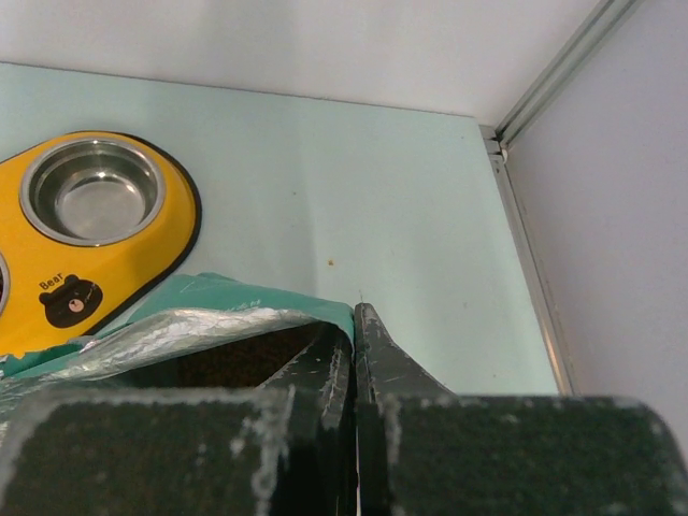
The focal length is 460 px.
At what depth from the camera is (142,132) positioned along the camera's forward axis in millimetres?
580

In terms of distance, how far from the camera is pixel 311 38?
59.2 cm

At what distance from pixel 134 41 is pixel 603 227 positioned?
2.105 ft

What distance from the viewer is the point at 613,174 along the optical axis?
0.589 metres

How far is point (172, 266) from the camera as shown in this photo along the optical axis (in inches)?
20.11

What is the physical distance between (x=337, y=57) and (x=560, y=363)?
20.36 inches

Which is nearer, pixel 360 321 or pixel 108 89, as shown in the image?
pixel 360 321

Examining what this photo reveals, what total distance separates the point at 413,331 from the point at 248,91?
40.0 cm

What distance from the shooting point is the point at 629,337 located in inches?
22.13

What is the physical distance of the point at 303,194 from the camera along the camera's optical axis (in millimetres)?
603

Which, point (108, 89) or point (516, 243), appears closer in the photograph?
point (108, 89)

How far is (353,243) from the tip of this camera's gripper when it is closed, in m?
0.442

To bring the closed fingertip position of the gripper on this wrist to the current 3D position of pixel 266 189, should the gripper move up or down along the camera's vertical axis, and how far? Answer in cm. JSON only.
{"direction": "up", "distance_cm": 10.4}

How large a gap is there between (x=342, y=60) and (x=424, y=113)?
0.551ft

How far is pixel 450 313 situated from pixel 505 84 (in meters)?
0.373

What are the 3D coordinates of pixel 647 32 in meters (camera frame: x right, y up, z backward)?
(0.367, 0.272, -0.544)

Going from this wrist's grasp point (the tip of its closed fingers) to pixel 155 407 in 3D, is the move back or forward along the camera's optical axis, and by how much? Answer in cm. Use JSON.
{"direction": "back", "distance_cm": 11.5}

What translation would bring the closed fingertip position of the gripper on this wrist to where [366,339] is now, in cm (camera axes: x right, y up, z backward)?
(0.2, -0.1, 4.1)

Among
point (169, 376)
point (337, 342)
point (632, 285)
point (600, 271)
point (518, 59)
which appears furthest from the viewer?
point (518, 59)

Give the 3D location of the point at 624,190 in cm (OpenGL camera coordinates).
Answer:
(35.6, 8.5, -57.5)

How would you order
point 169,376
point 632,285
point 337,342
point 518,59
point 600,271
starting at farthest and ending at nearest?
point 518,59
point 600,271
point 632,285
point 169,376
point 337,342

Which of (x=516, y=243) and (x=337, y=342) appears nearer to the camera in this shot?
(x=337, y=342)

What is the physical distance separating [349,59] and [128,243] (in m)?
0.376

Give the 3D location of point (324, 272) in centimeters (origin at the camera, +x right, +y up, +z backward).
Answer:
(-2.4, -1.8, -56.2)

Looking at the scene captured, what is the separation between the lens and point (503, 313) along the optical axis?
1.986ft

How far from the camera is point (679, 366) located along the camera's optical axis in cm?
50.1

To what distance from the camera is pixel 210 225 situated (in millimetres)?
549
